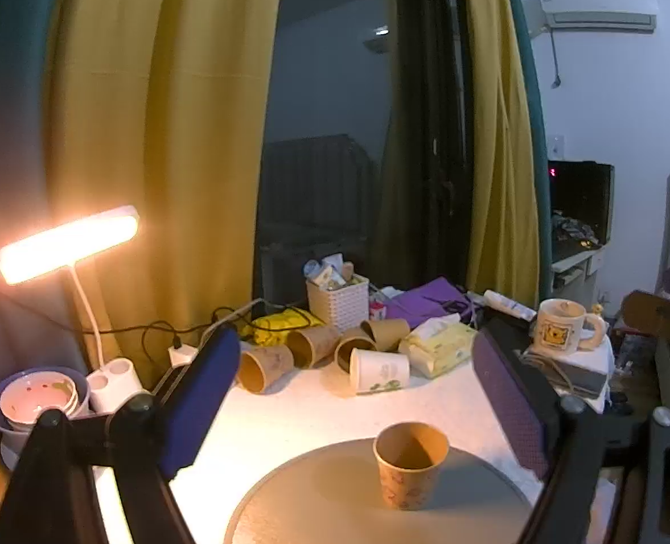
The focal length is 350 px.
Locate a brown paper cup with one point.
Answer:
(411, 465)

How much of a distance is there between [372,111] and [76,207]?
104.9 cm

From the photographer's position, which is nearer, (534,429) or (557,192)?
(534,429)

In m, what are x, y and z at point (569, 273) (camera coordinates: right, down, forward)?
(1.045, 0.028, 1.308)

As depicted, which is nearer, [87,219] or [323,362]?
[87,219]

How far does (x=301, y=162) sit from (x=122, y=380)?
27.34 inches

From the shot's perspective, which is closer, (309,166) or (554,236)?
(309,166)

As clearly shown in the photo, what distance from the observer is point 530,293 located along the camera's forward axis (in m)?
1.19

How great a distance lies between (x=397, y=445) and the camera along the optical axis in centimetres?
33.8

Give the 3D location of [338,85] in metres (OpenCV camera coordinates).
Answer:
(0.005, -0.580, 0.977)

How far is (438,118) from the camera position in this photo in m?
1.14

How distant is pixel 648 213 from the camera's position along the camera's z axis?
57.44 inches

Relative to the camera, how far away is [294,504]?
0.32 metres

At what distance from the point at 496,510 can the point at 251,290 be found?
0.52 m

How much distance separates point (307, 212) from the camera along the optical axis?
94.3 centimetres

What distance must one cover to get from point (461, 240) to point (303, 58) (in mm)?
848

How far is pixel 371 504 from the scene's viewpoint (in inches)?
12.51

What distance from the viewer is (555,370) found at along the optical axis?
499mm
